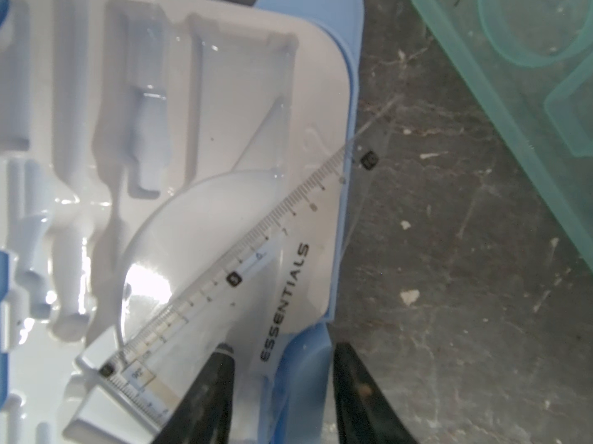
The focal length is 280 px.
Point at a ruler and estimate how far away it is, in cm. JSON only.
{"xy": [132, 379], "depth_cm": 8.7}
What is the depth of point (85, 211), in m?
0.080
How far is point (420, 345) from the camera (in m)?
0.115
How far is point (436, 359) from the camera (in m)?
0.116
